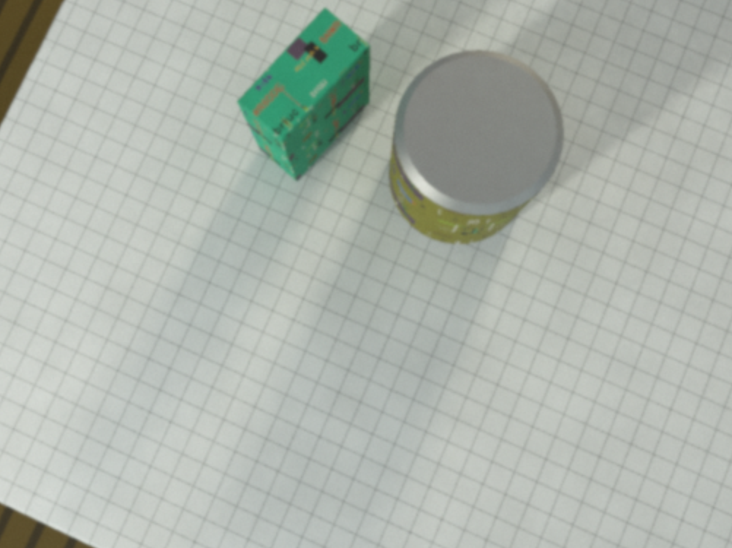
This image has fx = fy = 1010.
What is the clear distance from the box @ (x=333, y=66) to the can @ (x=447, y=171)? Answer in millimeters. 26 mm
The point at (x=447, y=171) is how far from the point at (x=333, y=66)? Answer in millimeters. 71 mm
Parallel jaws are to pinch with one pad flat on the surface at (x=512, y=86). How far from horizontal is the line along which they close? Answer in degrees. 90 degrees
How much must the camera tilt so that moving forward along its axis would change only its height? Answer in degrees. 5 degrees
